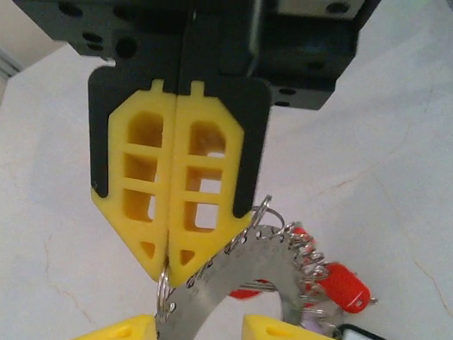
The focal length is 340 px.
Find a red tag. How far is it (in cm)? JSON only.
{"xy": [344, 288], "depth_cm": 21.4}
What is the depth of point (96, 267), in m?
0.380
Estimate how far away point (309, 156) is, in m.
0.305
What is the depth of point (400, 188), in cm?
25.7
